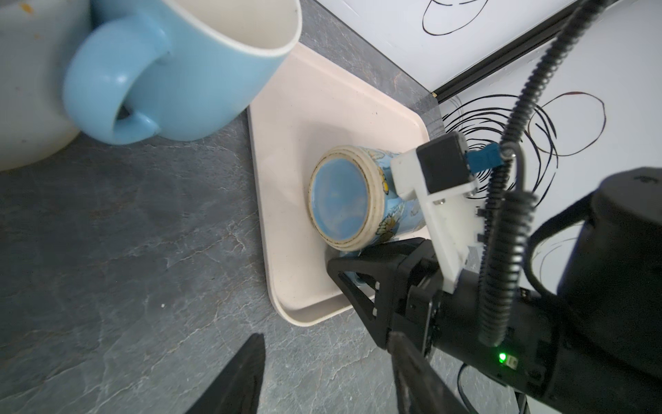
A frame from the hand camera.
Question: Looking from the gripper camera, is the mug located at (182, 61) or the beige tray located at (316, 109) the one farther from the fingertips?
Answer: The beige tray

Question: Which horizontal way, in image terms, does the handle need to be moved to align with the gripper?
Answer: Right

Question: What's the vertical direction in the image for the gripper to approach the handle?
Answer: Up

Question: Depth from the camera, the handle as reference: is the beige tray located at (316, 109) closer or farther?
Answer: Farther

